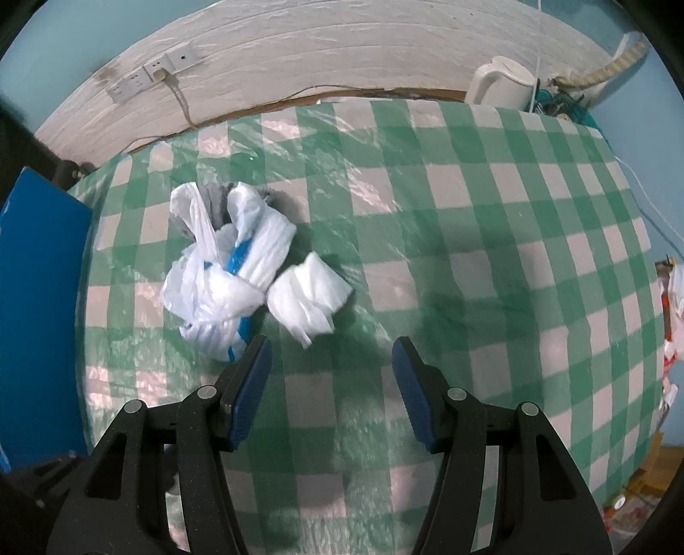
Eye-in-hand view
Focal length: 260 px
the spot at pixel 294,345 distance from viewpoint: 0.16 m
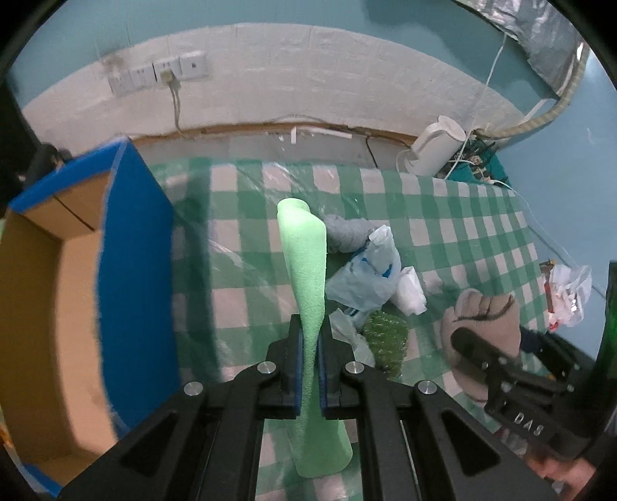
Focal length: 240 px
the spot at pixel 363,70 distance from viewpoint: 0.54 m
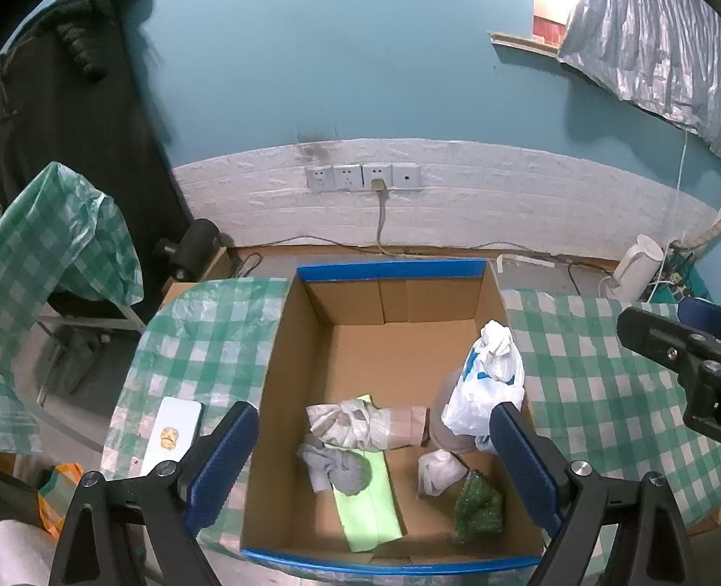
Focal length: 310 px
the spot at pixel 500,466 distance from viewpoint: 0.26 m
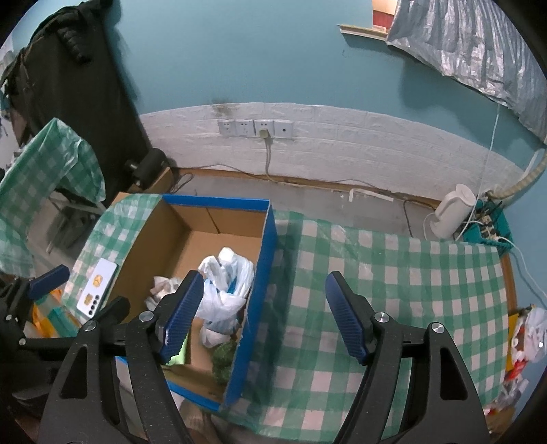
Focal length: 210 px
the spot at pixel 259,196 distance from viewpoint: 1.01 m
